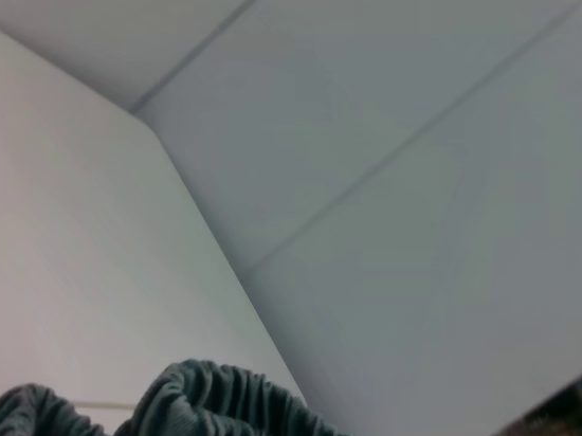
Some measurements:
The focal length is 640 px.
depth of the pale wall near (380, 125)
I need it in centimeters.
~88.4 cm.
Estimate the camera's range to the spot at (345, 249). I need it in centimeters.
~87.1 cm.
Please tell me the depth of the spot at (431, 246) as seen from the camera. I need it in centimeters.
~82.0 cm.
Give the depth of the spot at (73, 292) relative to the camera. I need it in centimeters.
~56.9 cm.
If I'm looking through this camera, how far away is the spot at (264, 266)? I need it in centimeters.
~92.2 cm.
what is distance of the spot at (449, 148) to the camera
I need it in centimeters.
~83.5 cm.
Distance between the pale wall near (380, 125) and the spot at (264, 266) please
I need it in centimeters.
~25.7 cm.
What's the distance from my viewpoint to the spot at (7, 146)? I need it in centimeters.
~65.8 cm.
